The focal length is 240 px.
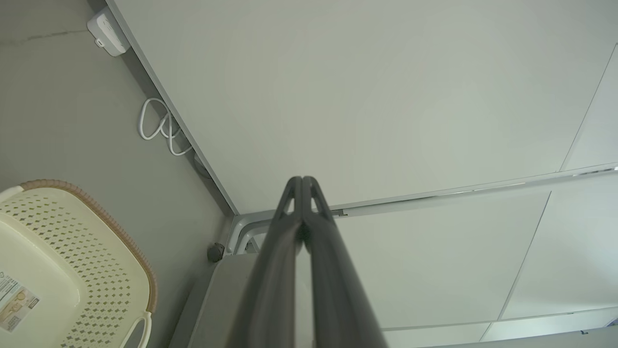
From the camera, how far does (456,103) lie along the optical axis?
0.65m

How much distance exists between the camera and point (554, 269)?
3.401ft

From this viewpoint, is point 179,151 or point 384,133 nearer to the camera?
point 384,133

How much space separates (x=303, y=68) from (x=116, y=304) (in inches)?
25.34

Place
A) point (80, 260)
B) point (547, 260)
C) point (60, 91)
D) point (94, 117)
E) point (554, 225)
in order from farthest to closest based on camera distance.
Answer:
1. point (547, 260)
2. point (554, 225)
3. point (94, 117)
4. point (60, 91)
5. point (80, 260)

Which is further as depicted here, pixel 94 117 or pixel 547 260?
pixel 547 260

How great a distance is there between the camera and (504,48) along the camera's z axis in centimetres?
56.2

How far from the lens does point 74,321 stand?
389mm

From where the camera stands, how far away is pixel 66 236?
14.79 inches

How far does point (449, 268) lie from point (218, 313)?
1041 millimetres

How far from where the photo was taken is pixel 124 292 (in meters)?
0.42

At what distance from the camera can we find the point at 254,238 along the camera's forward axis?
1052 millimetres

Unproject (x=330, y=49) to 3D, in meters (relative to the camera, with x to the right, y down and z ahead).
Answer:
(0.053, -0.294, 0.584)

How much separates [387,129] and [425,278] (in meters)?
0.88

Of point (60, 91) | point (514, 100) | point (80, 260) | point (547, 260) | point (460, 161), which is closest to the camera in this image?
point (80, 260)

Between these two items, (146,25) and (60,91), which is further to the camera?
(146,25)

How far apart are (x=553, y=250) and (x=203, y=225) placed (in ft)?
4.72

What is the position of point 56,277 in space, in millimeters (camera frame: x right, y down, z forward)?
(-448, 195, 385)

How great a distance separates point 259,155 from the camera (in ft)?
2.57

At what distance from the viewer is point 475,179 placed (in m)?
0.81

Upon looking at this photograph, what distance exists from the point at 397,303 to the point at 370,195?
33.79 inches

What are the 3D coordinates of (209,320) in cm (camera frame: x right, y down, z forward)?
(-24.1, 36.8, 55.3)

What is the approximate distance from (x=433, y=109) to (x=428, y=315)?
133.3 cm
